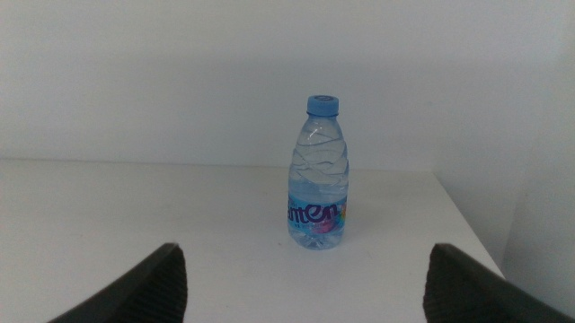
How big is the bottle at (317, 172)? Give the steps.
True size ≈ 17.1 cm
Endpoints: (316, 249), (320, 95)
Apparent size = √((320 − 316)² + (249 − 95)²) = 154 px
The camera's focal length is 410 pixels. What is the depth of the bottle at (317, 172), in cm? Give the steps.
Distance = focal length × true size / apparent size = 410 × 17.1 / 154 = 45.5 cm
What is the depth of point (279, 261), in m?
0.439
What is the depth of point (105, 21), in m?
0.601
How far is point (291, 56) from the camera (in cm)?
61.2
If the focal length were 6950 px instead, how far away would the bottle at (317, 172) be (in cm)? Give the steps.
Distance = focal length × true size / apparent size = 6950 × 17.1 / 154 = 771.7 cm
